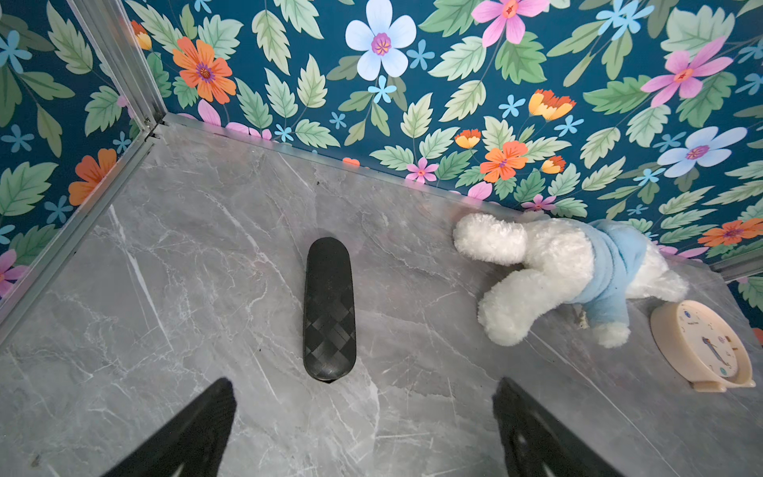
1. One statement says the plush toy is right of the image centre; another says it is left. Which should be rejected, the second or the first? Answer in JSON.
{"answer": "the second"}
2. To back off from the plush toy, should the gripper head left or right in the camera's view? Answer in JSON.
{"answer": "left"}
